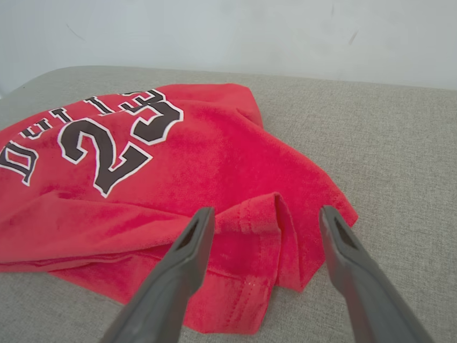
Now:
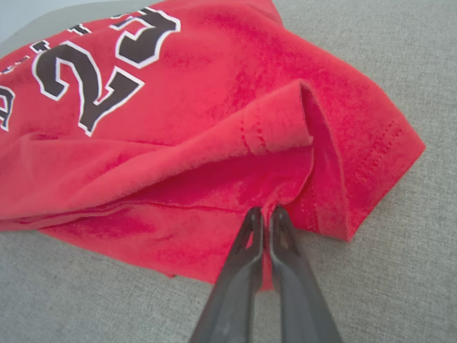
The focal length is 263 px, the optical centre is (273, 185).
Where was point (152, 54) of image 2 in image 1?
[160, 136]
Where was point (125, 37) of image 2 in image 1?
[139, 122]
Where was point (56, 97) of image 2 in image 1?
[75, 161]
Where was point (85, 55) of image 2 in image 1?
[105, 131]
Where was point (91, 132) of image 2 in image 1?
[106, 194]
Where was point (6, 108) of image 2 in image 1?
[29, 167]
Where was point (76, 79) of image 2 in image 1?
[94, 148]
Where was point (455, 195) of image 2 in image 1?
[384, 251]
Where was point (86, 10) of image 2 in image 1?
[91, 72]
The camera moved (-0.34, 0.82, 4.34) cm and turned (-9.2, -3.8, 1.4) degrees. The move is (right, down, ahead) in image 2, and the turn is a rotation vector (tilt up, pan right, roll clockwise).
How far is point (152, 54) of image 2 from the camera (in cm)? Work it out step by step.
Same point in image 1: (160, 136)
Lens distortion: small
With the camera's turn undone = (160, 136) rotated by (9.2, 3.8, -1.4) degrees = (174, 95)
Parallax in y = 95 - 54 = 41 px
Pixels from centre = 95 - 185 = -90 px
Depth = (focal length · move down - pixels from centre · move ahead) / parallax = (263 · 0.82 - (-90) · 4.34) / 41 = (215.66 - (-390.6)) / 41 = 606.26 / 41 = 14.8 cm
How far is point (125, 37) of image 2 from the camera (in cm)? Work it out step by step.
Same point in image 1: (139, 122)
Lens distortion: small
With the camera's turn undone = (139, 122) rotated by (9.2, 3.8, -1.4) degrees = (152, 81)
Parallax in y = 81 - 37 = 44 px
Pixels from centre = 81 - 185 = -104 px
Depth = (focal length · move down - pixels from centre · move ahead) / parallax = (263 · 0.82 - (-104) · 4.34) / 44 = (215.66 - (-451.36)) / 44 = 667.02 / 44 = 15.2 cm
